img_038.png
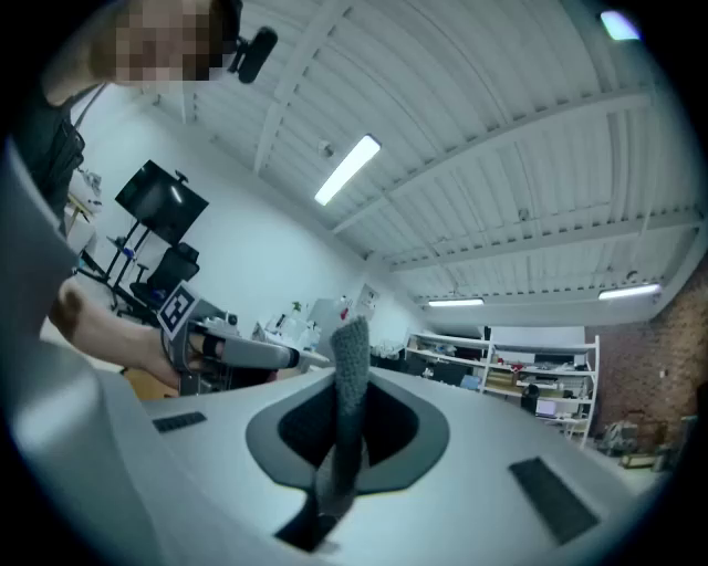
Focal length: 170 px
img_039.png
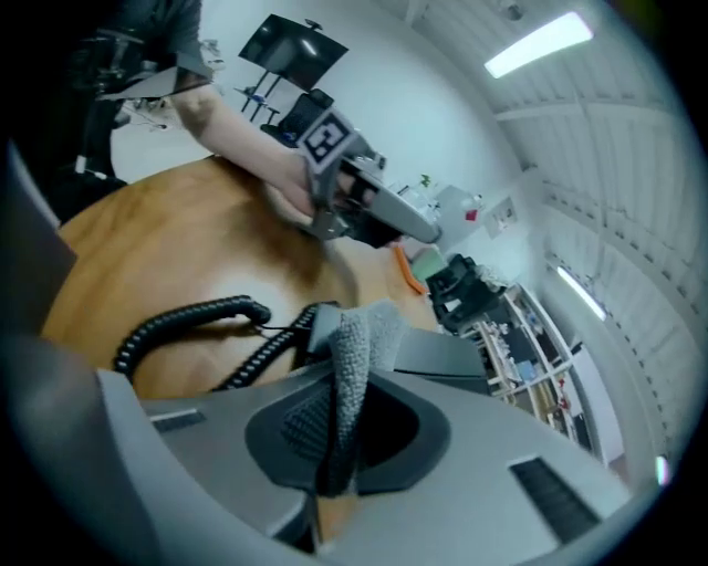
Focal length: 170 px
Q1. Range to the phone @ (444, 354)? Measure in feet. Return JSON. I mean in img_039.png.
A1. {"estimate_ft": 0.5}

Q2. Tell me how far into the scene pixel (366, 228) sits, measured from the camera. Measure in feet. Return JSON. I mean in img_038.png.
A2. {"estimate_ft": 9.3}

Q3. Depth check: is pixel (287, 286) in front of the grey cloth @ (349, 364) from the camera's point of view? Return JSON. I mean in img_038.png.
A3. {"estimate": false}

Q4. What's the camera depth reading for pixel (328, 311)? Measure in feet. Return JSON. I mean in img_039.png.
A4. {"estimate_ft": 0.5}

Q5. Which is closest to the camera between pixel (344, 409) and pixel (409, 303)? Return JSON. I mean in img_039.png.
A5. {"estimate": "pixel (344, 409)"}

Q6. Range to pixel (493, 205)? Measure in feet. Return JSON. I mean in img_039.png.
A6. {"estimate_ft": 6.7}

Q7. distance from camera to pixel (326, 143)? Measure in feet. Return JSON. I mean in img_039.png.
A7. {"estimate_ft": 0.5}

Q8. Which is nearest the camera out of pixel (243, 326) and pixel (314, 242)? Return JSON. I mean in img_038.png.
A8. {"estimate": "pixel (243, 326)"}

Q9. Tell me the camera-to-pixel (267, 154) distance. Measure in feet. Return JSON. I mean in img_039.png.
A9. {"estimate_ft": 0.6}

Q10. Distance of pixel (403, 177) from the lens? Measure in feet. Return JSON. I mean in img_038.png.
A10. {"estimate_ft": 5.8}

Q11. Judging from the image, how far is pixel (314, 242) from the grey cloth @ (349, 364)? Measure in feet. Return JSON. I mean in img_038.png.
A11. {"estimate_ft": 9.8}

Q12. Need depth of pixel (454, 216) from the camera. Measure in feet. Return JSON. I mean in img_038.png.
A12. {"estimate_ft": 6.3}

